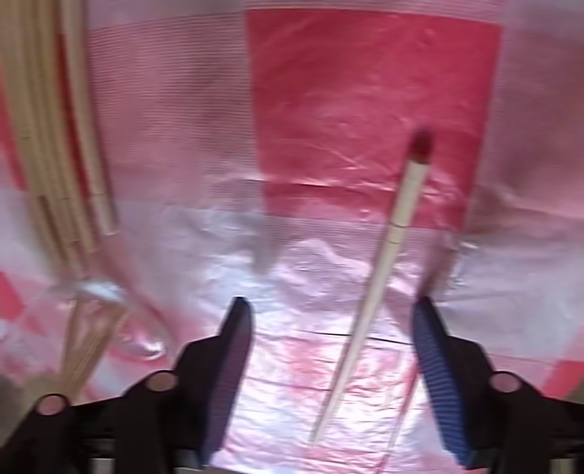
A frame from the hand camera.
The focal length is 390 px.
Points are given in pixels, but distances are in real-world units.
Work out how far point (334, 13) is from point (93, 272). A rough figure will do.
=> Approximately 6in
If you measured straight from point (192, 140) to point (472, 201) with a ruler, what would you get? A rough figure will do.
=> Approximately 3in
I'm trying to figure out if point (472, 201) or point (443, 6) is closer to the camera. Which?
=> Point (443, 6)
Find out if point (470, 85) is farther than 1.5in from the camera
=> Yes
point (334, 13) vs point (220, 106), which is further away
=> Point (220, 106)
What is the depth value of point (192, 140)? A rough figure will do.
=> Approximately 4in
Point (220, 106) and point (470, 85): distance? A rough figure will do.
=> Approximately 3in
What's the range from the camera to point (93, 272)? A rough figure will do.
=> Approximately 7in
